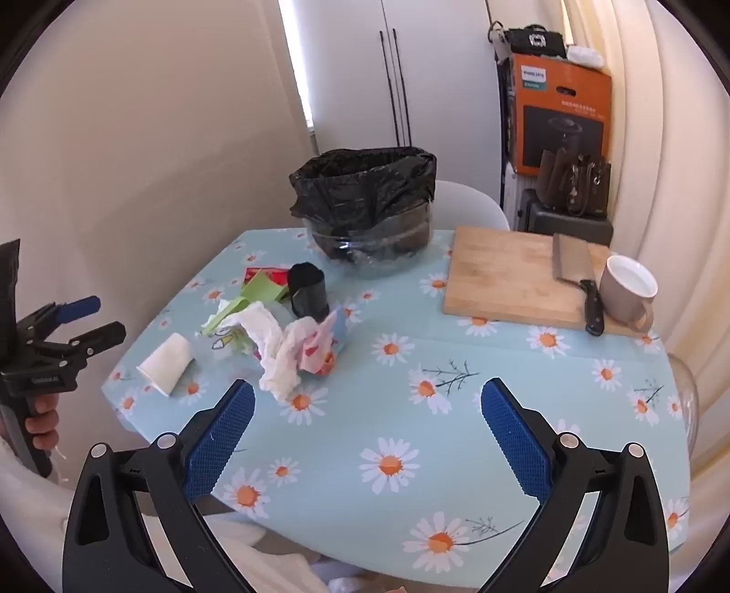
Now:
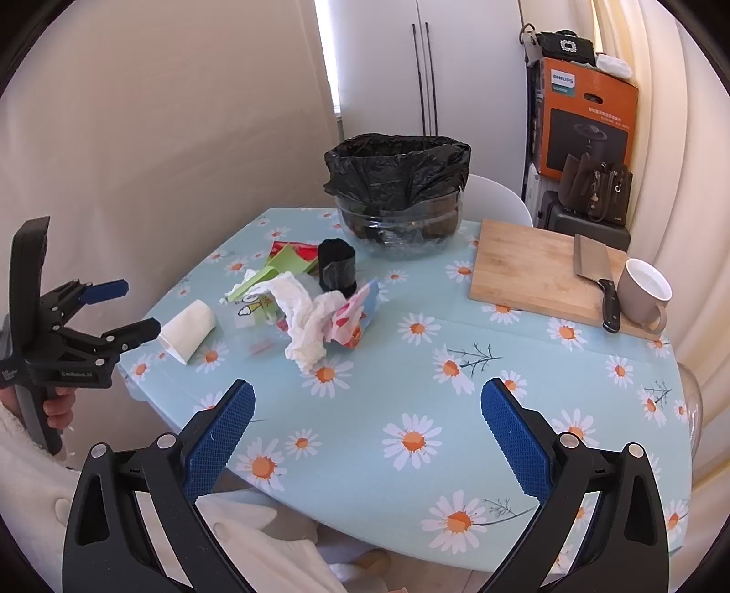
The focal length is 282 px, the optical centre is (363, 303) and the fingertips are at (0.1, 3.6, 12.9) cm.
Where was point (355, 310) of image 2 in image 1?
[325, 337]
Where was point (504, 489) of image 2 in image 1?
[486, 508]
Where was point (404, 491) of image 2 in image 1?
[384, 515]
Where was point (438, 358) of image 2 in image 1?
[413, 378]
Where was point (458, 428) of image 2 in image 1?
[435, 449]
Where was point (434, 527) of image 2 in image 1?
[416, 548]
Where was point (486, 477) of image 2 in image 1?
[467, 497]
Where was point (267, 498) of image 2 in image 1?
[254, 522]
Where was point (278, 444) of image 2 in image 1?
[260, 473]
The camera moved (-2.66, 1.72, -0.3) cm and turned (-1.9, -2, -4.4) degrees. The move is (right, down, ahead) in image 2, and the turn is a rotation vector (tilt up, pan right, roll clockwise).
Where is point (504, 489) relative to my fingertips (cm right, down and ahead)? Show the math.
Match in image 1: (486, 508)
Lens distortion: too large to triangulate
Depth ≈ 20.0 cm
Right of the camera ≈ 13.5 cm
Down from the camera ≈ 17.8 cm
Offset = (right, down, depth) − fingertips = (13.5, 17.8, 20.0) − (0.1, 3.6, 12.9) = (13.4, 14.2, 7.1) cm
Between the fingers? no
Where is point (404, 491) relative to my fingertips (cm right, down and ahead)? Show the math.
Match in image 1: (384, 515)
Lens distortion: too large to triangulate
Depth ≈ 21.9 cm
Right of the camera ≈ 3.8 cm
Down from the camera ≈ 17.7 cm
Offset = (right, down, depth) − fingertips = (3.8, 17.7, 21.9) − (0.1, 3.6, 12.9) = (3.7, 14.1, 9.0) cm
Between the fingers? no
